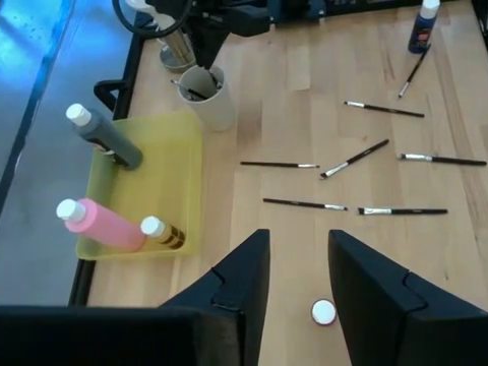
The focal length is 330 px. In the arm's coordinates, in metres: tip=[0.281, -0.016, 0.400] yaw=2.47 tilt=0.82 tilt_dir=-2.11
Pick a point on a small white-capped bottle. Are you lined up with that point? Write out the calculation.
Small white-capped bottle: at (322, 312)
Where the gripper would land, going straight down: (316, 318)
Error right in the image ≈ 0.008 m
Error up in the image ≈ 0.006 m
Image right, in the arm's axes = (cos(yaw), sin(yaw)) = (cos(2.47), sin(2.47)) = (-0.783, 0.622)
Image up, in the arm's axes = (-sin(yaw), cos(yaw)) = (-0.622, -0.783)
Move = error right × image right + error up × image up = 0.008 × (-0.783, 0.622) + 0.006 × (-0.622, -0.783) = (-0.010, 0.000) m
New position = tip + move = (0.281, -0.016) + (-0.010, 0.000) = (0.271, -0.016) m
Distance to move = √((-0.010)² + 0.000²) = 0.010 m
Lined up (within 0.02 m)? 0.010 < 0.02, so yes
